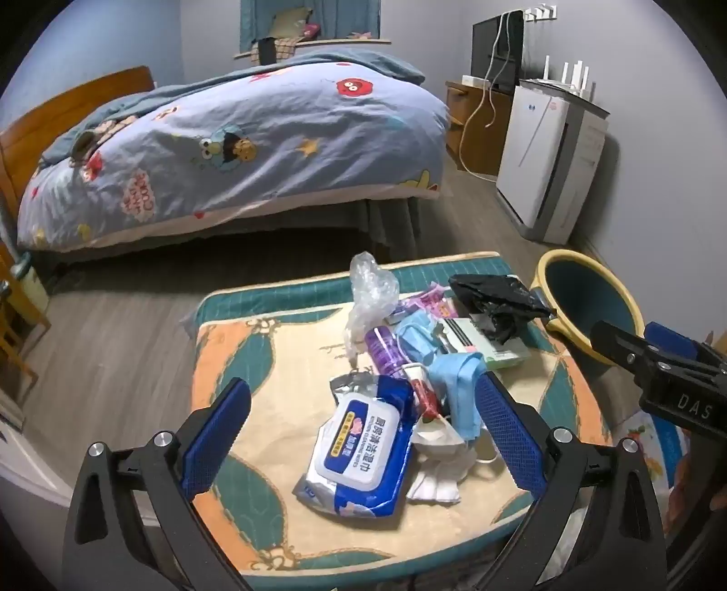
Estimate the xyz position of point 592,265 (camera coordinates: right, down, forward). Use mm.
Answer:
(469, -72, 428)

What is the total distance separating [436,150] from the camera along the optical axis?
0.470 metres

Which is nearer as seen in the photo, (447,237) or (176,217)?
(176,217)

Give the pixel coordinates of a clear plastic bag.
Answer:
(370, 287)

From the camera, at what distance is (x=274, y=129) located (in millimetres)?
492

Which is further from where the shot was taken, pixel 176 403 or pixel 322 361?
pixel 176 403

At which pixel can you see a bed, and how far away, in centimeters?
[255, 141], 50.5 centimeters

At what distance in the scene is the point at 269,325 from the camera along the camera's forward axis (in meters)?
0.367

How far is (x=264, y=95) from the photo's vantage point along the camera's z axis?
0.471 meters

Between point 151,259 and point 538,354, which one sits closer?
point 538,354

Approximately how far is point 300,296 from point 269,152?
1.160ft

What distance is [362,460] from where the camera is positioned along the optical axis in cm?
21.8

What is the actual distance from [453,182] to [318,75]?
3.090 ft

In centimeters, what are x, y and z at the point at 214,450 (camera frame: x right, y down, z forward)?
(-4.9, 4.9, 7.2)

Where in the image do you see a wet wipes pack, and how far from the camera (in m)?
(364, 455), 0.222 m

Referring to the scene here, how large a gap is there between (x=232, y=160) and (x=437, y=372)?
598 millimetres

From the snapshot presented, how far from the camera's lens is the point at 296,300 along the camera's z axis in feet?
1.266

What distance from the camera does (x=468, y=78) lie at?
1030 mm

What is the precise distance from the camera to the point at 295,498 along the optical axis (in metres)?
0.219

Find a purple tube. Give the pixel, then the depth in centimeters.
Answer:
(384, 350), 31.3 centimeters

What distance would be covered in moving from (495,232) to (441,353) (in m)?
0.840
